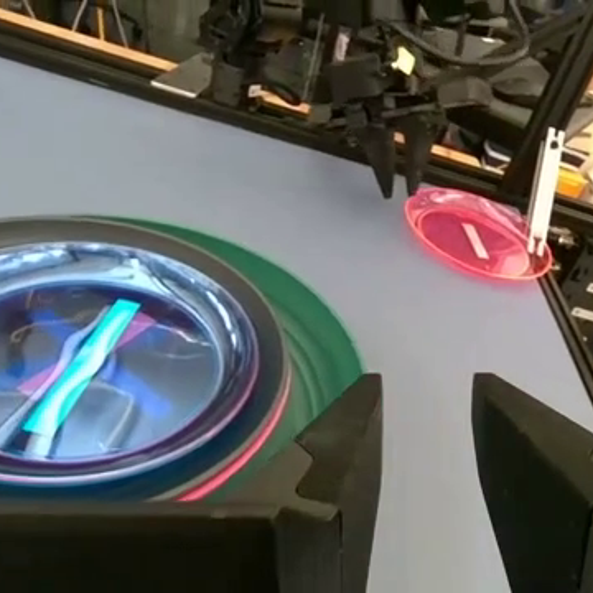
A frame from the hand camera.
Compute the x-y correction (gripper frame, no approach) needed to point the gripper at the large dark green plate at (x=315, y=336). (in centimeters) left by 4.6; down by 6.9
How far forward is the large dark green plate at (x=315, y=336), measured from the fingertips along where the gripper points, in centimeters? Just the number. 18.8
